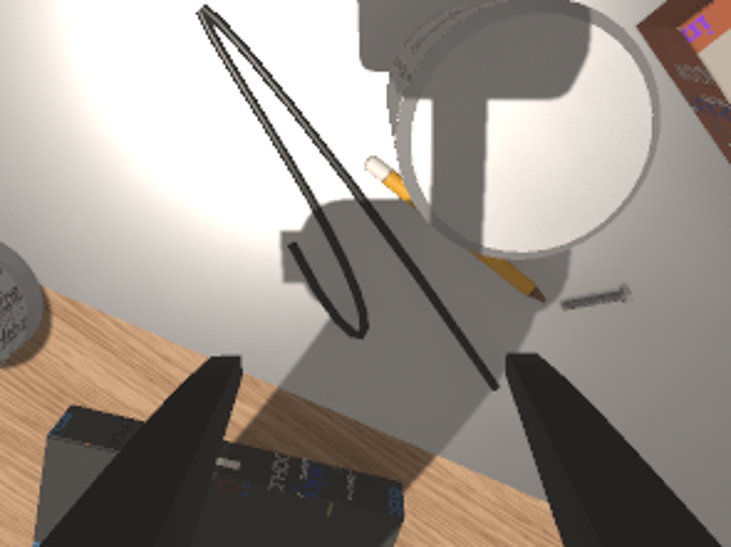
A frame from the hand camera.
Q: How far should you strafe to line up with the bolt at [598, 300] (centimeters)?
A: Right: 11.2 cm
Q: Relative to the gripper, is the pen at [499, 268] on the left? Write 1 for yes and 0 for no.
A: 0
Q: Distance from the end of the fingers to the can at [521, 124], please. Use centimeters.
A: ~7.9 cm
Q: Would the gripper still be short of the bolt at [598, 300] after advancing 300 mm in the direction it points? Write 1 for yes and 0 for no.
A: 0
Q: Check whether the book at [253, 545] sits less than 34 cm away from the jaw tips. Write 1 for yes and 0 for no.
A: 1
